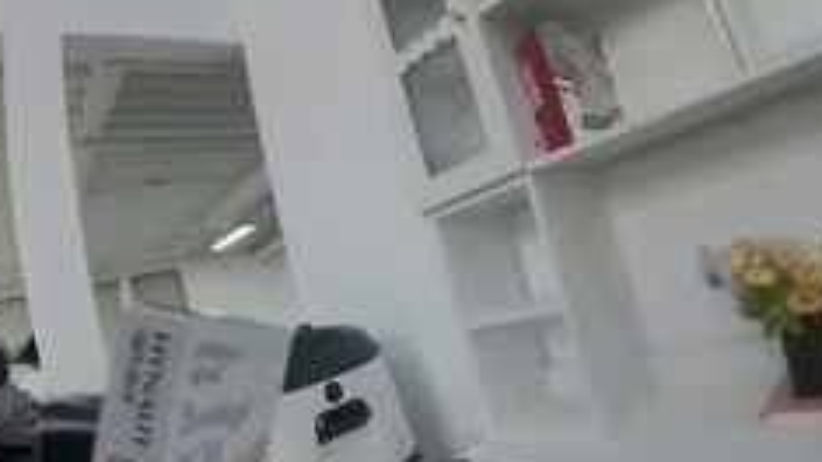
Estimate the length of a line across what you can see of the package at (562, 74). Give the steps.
Physical span ≈ 22.9 cm
Edges: (543, 22), (585, 134)
Span in the image = sqrt((585 - 543)^2 + (134 - 22)^2) = 120 px
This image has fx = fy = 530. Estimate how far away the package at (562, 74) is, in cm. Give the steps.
Distance = focal length * physical span / span in the image = 530 * 22.9 / 120 = 101.1 cm
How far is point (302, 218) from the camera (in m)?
1.949
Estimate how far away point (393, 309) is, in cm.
164.2
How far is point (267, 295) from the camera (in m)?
6.165
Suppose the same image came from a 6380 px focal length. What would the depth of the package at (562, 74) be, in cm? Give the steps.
Distance = focal length * physical span / span in the image = 6380 * 22.9 / 120 = 1217.5 cm
